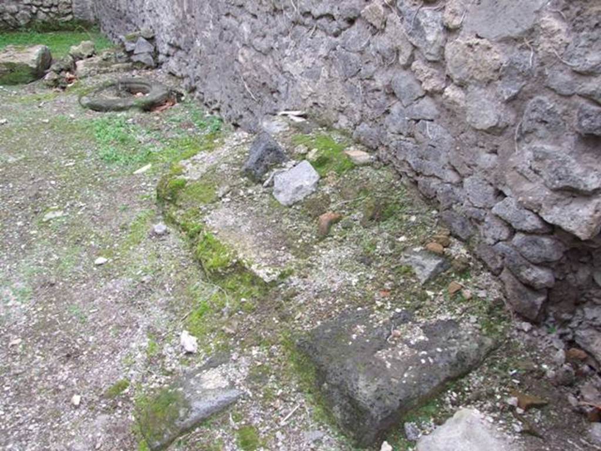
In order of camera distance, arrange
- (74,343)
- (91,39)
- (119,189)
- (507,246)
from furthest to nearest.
(91,39) → (119,189) → (74,343) → (507,246)

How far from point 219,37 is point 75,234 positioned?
7.02 ft

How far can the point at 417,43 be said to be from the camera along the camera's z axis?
2.40m

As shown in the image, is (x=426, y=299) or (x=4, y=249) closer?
(x=426, y=299)

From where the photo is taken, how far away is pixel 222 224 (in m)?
2.76

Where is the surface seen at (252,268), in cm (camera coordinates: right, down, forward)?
(-21, 18, 243)

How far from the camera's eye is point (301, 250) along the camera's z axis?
248cm

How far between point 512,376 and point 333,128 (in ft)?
5.75

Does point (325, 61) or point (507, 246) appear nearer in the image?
point (507, 246)

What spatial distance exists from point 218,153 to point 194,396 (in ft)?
5.45

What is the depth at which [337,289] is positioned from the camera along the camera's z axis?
7.38ft

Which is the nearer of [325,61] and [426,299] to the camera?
[426,299]

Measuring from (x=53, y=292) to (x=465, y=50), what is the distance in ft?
7.12

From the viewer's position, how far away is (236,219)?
9.09 feet

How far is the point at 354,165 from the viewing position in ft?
9.29

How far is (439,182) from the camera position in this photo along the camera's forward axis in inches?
94.7

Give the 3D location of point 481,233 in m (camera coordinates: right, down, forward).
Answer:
(0.71, 0.03, 2.20)

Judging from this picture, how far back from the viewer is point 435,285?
2.19 m

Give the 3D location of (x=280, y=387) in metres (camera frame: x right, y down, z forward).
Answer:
(-0.07, 0.58, 2.03)

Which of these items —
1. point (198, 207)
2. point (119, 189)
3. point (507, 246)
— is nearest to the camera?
point (507, 246)

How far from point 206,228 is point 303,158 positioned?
0.63 m

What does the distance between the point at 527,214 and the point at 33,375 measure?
2.02m

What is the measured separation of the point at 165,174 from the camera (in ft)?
11.1
